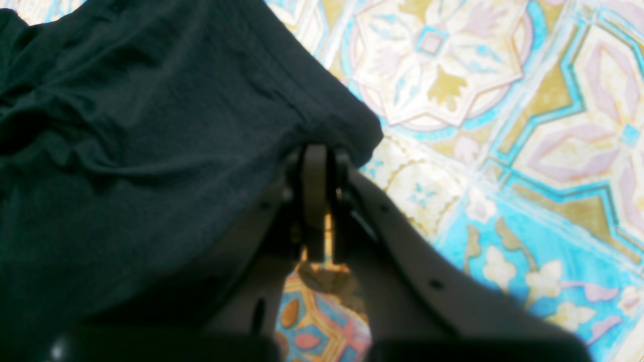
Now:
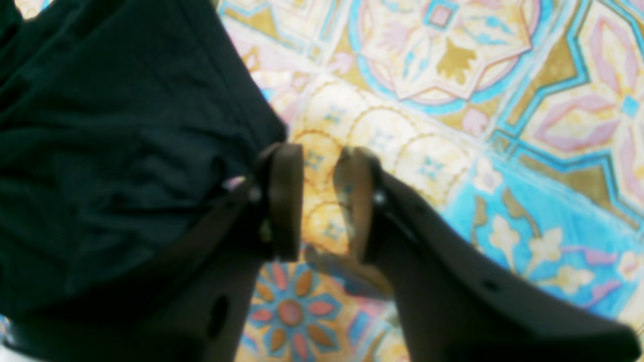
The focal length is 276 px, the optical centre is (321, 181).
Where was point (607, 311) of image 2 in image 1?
[606, 349]
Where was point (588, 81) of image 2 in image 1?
[584, 110]
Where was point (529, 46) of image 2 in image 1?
[521, 74]
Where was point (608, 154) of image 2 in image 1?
[606, 184]
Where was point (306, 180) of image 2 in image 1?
hidden
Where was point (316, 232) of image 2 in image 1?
hidden
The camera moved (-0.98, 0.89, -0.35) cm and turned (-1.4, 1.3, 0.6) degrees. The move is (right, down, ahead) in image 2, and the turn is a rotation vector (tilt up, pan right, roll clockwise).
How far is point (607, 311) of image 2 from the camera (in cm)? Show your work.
Match in image 1: (606, 349)
Lens distortion: too large to triangulate
Depth by eye ≈ 12.2 cm
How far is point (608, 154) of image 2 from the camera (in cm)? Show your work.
Match in image 1: (606, 184)
Lens distortion: small
Corrected for the turn = (606, 184) rotated by (1.4, -1.3, -0.6) degrees = (593, 174)
Shift in y = 174 - 154 = 20 px
Pixels from centre = 174 - 181 = -7 px
Depth = (focal length × move down - pixels from centre × move ahead) / shift = (276 × 0.89 - (-7) × (-0.35)) / 20 = (245.64 - 2.45) / 20 = 243.19 / 20 = 12.2 cm
